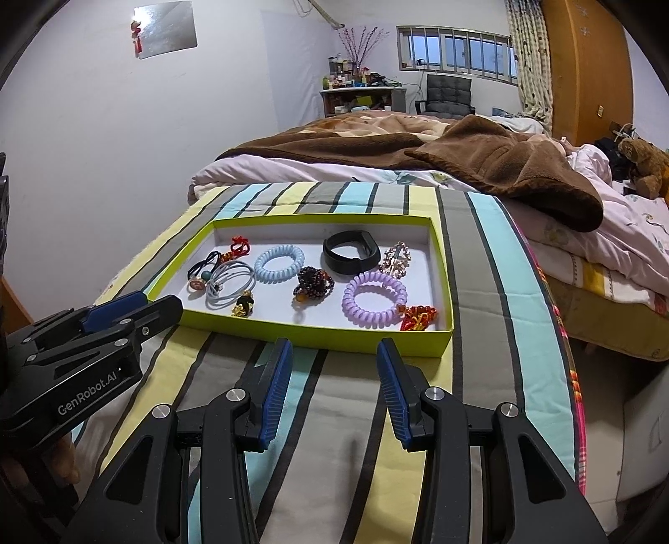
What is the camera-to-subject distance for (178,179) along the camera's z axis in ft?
3.83

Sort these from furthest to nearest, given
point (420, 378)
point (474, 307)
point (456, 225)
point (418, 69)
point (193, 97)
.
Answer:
point (418, 69) > point (193, 97) > point (456, 225) > point (474, 307) > point (420, 378)

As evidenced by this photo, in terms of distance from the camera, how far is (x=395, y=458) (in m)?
0.13

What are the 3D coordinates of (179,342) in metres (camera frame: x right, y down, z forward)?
(-0.145, 0.058, 0.209)

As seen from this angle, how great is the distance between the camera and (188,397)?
168mm

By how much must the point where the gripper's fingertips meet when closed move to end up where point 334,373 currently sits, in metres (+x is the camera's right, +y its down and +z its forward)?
(0.000, 0.030, 0.048)

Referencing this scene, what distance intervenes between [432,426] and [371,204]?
1.081ft

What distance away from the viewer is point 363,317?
8.00 inches

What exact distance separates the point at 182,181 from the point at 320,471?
4.967 ft

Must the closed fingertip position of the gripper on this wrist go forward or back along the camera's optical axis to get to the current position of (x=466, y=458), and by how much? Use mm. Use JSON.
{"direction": "back", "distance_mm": 82}

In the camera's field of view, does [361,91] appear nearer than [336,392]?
No

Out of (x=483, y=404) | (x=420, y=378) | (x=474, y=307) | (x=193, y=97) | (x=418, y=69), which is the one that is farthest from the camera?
(x=418, y=69)

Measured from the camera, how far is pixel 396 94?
1903mm

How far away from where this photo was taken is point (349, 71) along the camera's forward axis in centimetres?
199.7

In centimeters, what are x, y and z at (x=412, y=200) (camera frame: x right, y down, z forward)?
(12.0, -12.1, 36.0)

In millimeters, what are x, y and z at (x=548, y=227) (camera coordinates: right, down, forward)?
(463, -115, 398)

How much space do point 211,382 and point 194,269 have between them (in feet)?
0.51

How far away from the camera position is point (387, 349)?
0.351ft

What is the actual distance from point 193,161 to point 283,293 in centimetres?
142.0

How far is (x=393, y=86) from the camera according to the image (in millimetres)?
1778

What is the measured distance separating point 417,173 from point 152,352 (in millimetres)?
587

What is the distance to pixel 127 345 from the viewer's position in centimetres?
8.0

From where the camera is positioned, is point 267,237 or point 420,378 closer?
point 420,378

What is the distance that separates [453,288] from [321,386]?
0.15 m

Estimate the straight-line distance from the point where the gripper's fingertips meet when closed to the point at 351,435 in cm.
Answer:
6.4

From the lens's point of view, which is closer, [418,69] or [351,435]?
[351,435]

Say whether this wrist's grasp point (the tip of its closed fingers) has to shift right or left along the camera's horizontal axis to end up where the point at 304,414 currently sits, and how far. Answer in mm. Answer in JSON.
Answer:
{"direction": "left", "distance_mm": 20}
